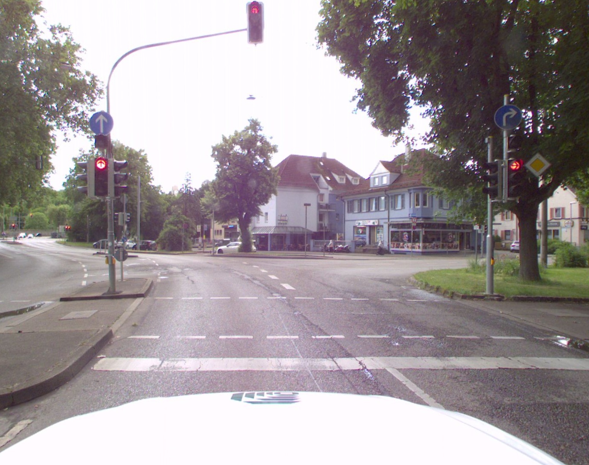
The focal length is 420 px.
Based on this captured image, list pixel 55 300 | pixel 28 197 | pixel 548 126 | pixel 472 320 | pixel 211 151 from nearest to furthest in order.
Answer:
pixel 472 320 < pixel 55 300 < pixel 548 126 < pixel 211 151 < pixel 28 197

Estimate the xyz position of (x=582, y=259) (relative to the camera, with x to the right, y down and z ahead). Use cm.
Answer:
(1747, 164, 2724)

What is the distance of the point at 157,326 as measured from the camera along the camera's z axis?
6.80 meters

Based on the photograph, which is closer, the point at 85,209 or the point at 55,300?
the point at 55,300

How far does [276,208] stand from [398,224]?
1694 centimetres

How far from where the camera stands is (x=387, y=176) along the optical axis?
49353mm

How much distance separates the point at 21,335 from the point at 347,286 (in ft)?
30.9

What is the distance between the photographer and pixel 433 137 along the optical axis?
17.1 m

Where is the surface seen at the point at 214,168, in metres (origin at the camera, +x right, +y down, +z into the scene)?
(-7.51, -5.82, 37.89)

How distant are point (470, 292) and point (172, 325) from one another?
25.1 feet

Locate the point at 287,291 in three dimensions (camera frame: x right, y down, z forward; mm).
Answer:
(-262, 1605, 11594)

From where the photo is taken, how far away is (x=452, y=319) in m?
8.13

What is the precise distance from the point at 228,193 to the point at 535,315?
34.3m

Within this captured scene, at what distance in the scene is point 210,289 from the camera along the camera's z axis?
464 inches

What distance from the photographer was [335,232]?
203 ft

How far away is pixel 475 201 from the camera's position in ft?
50.4

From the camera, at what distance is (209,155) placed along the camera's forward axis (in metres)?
35.3

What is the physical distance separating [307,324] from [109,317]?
3.68 m

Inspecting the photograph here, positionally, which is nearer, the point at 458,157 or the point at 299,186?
the point at 458,157

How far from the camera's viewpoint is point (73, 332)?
18.9 feet

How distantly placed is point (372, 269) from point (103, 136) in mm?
16186

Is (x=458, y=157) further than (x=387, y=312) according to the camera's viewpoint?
Yes

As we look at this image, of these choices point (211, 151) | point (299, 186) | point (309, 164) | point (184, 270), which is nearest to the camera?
point (184, 270)
